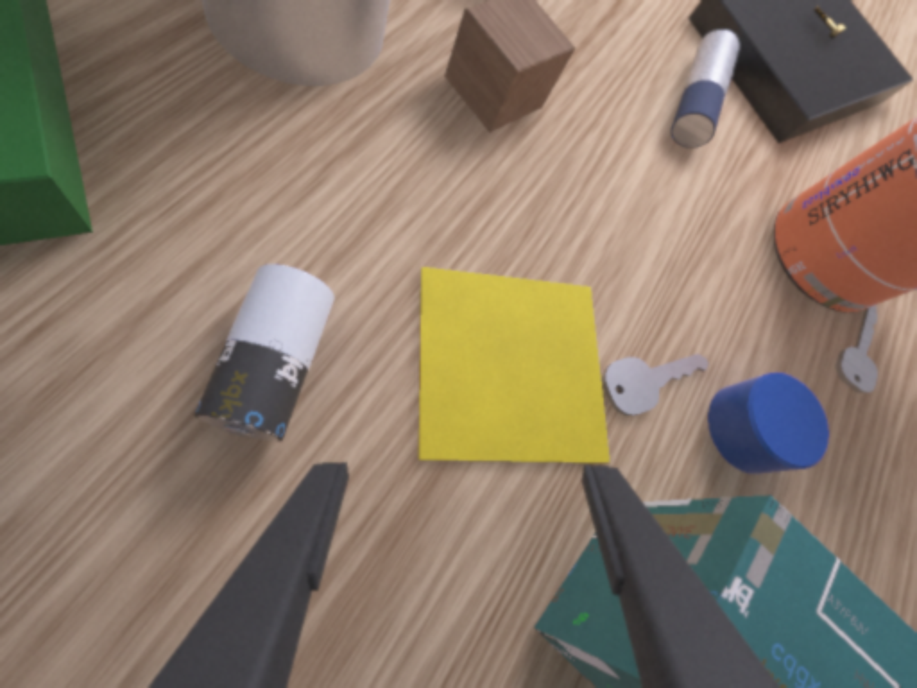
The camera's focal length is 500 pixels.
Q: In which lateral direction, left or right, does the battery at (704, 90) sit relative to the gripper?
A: right
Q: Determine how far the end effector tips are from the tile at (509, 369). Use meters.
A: 0.073
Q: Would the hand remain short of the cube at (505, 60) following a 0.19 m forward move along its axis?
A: no
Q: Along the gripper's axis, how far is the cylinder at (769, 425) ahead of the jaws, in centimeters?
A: 5.8
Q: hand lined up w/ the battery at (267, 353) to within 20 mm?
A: no
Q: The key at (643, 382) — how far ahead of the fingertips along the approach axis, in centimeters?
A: 7.9
